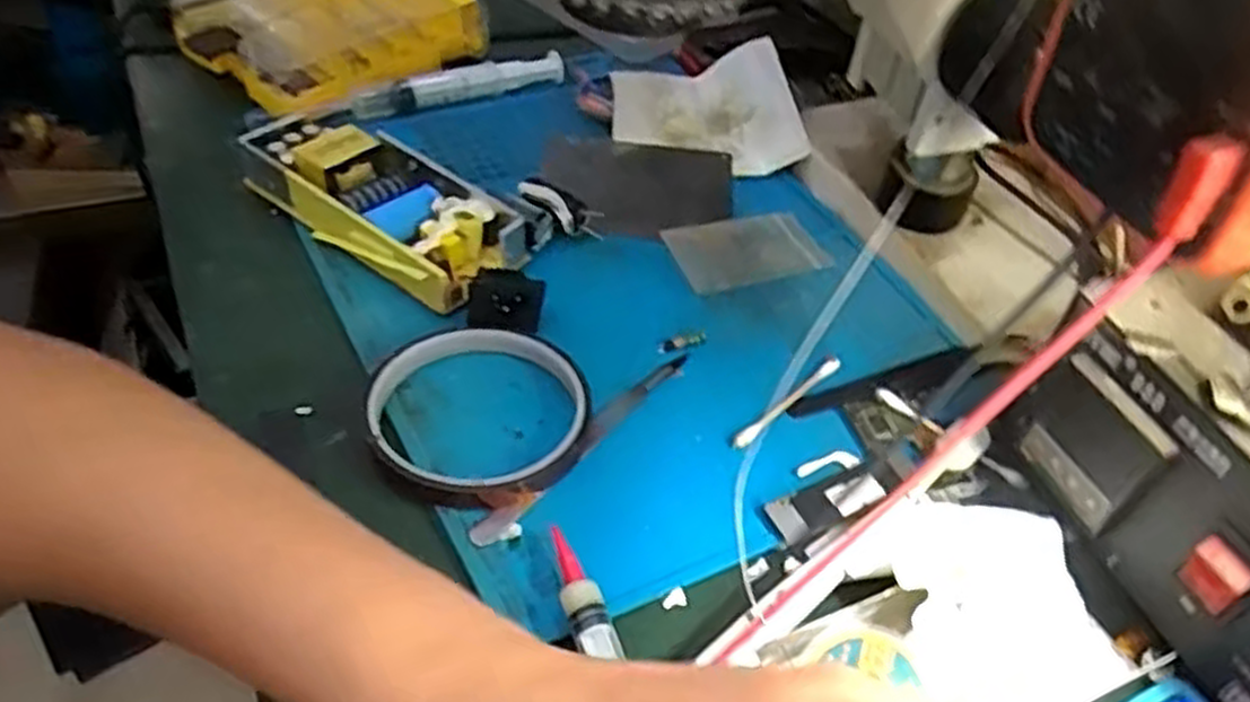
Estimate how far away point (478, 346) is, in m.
0.343
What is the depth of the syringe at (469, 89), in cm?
49.4
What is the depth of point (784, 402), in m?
0.379
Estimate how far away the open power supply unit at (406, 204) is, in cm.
41.5
